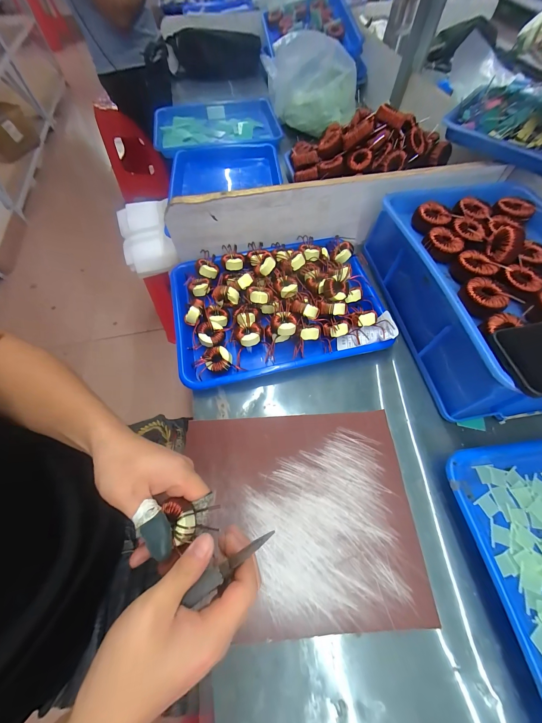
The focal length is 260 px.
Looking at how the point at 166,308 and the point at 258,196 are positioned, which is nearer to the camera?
the point at 258,196

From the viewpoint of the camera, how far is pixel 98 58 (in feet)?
3.502

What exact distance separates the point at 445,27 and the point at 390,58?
406mm

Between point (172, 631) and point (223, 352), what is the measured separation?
0.290 metres

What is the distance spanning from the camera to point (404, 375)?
39.2 centimetres

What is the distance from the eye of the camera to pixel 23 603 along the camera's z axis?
0.254 m

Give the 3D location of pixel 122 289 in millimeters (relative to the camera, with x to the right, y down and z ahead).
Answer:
(-762, -370, 1336)

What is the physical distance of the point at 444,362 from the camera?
14.10 inches

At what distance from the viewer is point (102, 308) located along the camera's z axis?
1345 millimetres

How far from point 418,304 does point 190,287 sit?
1.208 feet

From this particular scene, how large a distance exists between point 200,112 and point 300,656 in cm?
114.4

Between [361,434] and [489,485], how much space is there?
0.157m

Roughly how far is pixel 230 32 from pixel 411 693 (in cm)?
148.4

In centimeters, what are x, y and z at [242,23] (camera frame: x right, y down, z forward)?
(-8.7, -103.9, 80.2)

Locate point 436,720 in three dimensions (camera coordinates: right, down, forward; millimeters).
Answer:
(156, 338, 245)

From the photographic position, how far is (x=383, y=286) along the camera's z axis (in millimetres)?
472

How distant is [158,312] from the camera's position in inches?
49.72

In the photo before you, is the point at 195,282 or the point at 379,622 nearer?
the point at 379,622

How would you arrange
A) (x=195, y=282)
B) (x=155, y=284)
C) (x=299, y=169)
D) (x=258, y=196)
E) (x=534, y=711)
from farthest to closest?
(x=155, y=284) > (x=299, y=169) > (x=195, y=282) > (x=258, y=196) > (x=534, y=711)

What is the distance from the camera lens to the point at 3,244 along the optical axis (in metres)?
1.436

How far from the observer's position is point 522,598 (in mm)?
272

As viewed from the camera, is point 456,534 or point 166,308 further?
point 166,308

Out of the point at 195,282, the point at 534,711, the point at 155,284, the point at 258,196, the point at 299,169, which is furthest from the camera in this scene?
the point at 155,284
